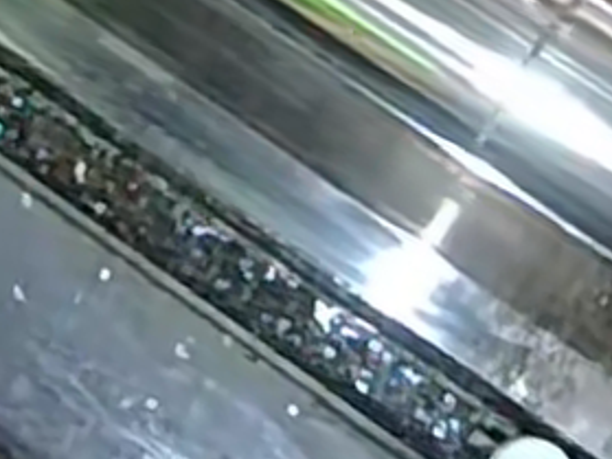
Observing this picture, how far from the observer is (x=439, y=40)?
0.503 m

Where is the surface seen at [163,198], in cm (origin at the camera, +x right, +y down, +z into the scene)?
(-5.5, -1.2, 56.1)

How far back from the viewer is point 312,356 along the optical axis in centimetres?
54.4

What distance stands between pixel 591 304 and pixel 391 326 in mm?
74

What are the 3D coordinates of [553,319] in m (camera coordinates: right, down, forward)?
(0.092, 0.033, 0.538)

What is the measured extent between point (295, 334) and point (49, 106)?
0.134 m

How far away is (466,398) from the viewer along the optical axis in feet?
1.760

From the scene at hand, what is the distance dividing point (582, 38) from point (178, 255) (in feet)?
0.576

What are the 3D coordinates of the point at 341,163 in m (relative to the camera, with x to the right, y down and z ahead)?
(0.013, -0.025, 0.547)

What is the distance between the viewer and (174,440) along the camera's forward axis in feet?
1.769

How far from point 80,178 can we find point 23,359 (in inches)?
2.91

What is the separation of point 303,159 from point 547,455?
14.3 centimetres

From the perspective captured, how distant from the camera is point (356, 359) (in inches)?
21.34

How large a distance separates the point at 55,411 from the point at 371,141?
156 millimetres

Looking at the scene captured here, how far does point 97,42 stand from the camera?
0.571 meters

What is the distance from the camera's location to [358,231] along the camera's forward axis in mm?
545

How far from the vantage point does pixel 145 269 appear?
557 mm

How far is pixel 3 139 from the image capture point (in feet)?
1.865
